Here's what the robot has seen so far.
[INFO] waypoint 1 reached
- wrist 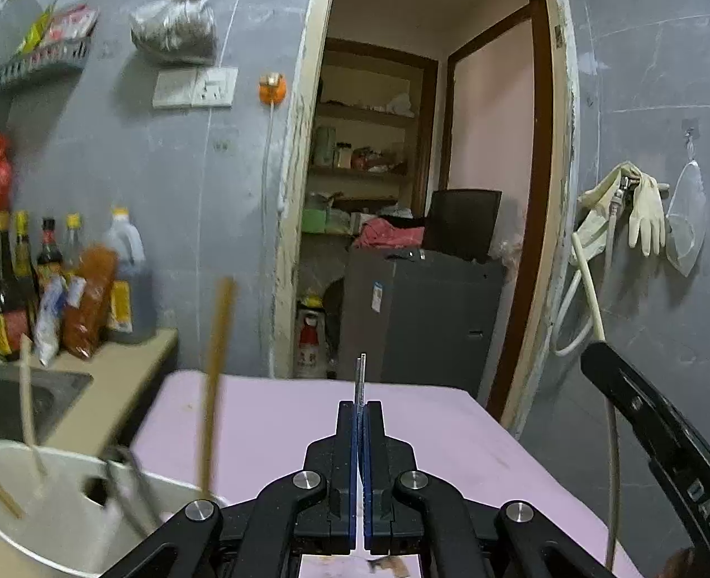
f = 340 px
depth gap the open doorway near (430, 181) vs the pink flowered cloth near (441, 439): 1.56 m
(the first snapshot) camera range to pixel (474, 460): 0.36 m
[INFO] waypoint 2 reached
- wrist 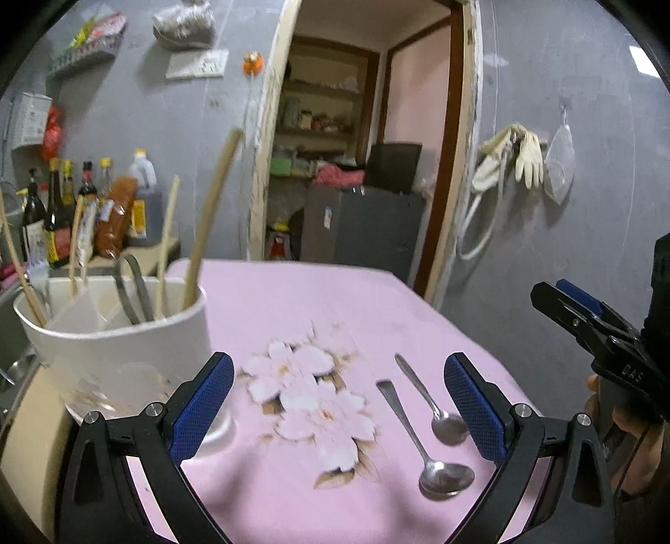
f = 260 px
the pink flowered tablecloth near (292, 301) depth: 0.39 m
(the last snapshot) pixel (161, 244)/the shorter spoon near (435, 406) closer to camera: the shorter spoon near (435, 406)
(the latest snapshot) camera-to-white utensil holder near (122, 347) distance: 0.10 m
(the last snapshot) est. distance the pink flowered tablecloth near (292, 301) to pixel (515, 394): 0.35 m
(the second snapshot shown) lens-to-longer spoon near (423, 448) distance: 0.19 m
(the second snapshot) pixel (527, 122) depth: 0.60 m
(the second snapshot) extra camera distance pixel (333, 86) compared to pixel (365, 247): 0.33 m
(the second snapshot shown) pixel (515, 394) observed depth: 0.24 m
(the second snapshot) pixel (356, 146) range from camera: 1.85 m
